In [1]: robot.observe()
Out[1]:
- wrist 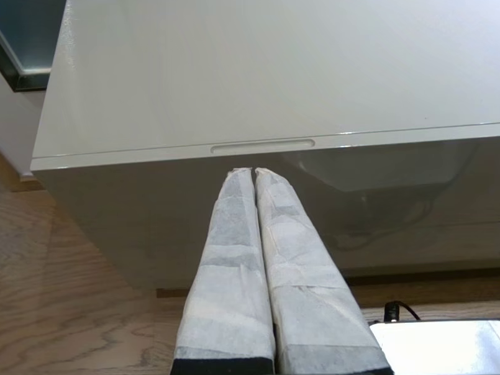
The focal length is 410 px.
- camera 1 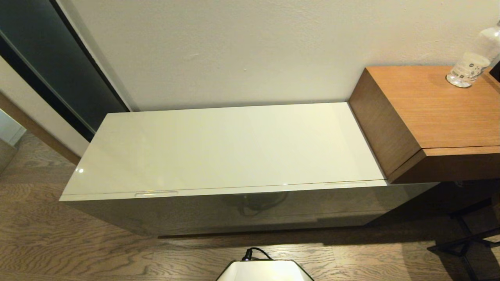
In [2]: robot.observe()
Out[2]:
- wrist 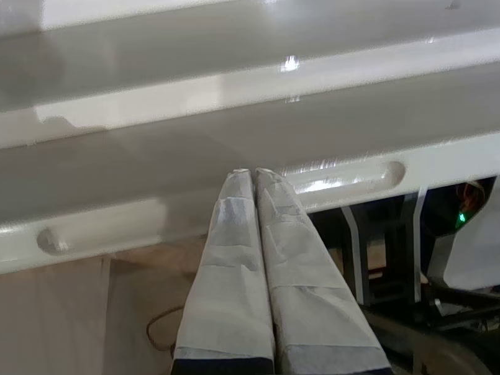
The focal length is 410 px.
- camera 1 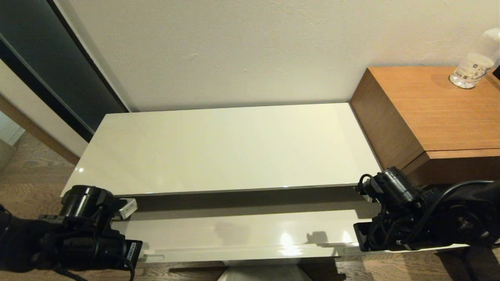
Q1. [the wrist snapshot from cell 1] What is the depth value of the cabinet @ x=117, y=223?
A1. Around 60.3 cm.

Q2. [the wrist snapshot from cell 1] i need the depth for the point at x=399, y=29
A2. Around 58.8 cm.

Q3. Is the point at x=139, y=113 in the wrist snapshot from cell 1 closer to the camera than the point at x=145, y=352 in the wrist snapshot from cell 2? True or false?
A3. True.

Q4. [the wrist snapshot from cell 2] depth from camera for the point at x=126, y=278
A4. Around 90.2 cm.

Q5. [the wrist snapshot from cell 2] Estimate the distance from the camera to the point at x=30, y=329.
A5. Around 72.6 cm.

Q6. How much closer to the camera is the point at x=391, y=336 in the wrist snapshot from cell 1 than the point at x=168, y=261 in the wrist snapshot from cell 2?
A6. 21.5 cm.

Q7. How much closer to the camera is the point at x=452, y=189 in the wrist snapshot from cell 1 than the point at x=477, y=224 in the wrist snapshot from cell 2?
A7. 10.3 cm.

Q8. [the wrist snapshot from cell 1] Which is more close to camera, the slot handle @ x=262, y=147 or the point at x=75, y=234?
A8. The slot handle @ x=262, y=147.

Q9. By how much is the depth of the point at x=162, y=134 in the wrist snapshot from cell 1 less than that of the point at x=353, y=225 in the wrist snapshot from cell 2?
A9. 17.6 cm.

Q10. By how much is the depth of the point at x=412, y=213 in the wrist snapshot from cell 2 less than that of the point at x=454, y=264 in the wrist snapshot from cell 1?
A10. 23.7 cm.

